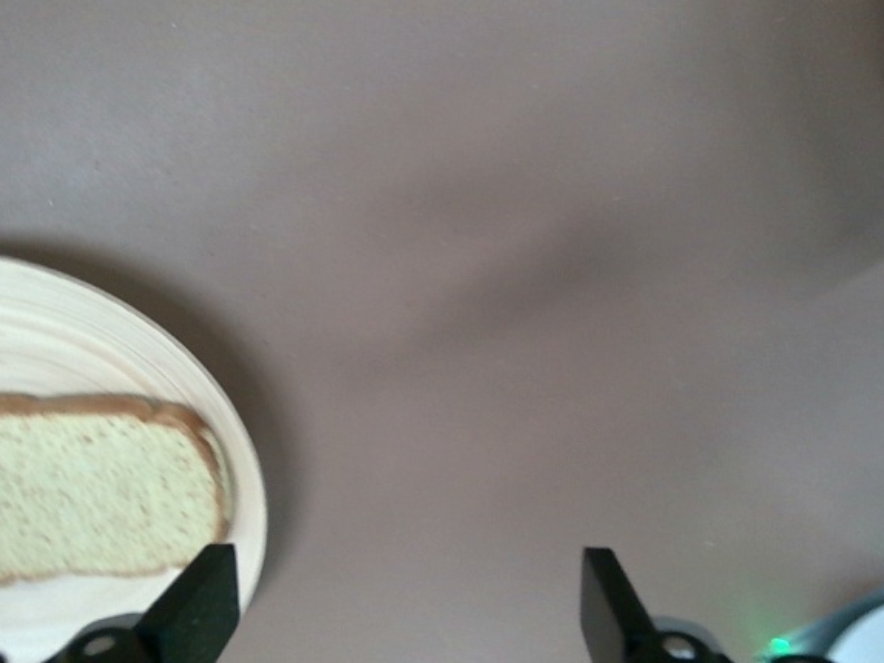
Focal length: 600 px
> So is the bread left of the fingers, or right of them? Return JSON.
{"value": "left"}
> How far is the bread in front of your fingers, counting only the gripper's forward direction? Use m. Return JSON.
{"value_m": 0.16}
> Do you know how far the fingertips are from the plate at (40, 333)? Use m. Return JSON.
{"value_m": 0.26}
